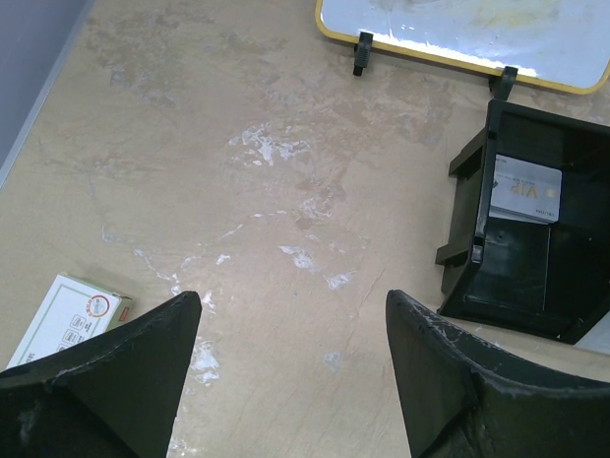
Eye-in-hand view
Query: please estimate depth for point [113, 356]
(A) 0.06 m
(B) 0.08 m
Result: (B)
Query: Say the depth of point [514, 292].
(A) 1.54 m
(B) 0.74 m
(C) 3.20 m
(D) 0.35 m
Result: (D)
Query: Quick one: depth of point [325, 316]?
(A) 0.63 m
(B) 1.16 m
(C) 0.34 m
(D) 0.19 m
Result: (C)
Query: For this image, determine the depth of point [296, 205].
(A) 0.18 m
(B) 0.26 m
(C) 0.37 m
Result: (C)
Query: Depth estimate for point [420, 150], please.
(A) 0.68 m
(B) 0.38 m
Result: (B)
Query: Report the depth value at point [87, 261].
(A) 0.20 m
(B) 0.60 m
(C) 0.35 m
(D) 0.11 m
Result: (C)
Query: Point [277, 38] is how far from the camera?
(A) 0.62 m
(B) 0.41 m
Result: (B)
